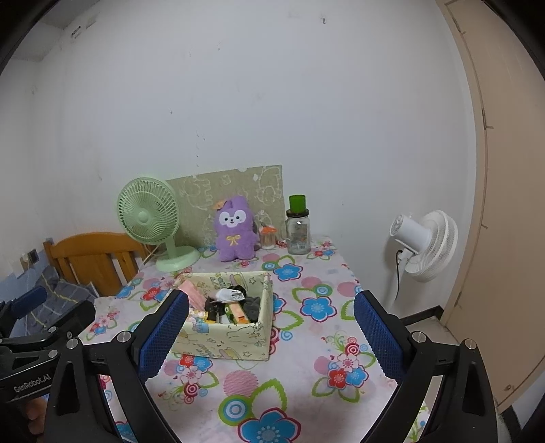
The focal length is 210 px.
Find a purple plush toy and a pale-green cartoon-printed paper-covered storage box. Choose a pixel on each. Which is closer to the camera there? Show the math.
Purple plush toy: at (233, 222), depth: about 67.7 cm
Pale-green cartoon-printed paper-covered storage box: at (214, 340), depth: about 29.4 cm
Depths: 29.4 < 67.7
Closer to the camera: pale-green cartoon-printed paper-covered storage box
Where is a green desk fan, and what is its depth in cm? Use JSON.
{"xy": [148, 211], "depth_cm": 52.2}
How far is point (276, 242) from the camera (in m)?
0.776
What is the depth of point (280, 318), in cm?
41.4
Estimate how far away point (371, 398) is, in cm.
21.2
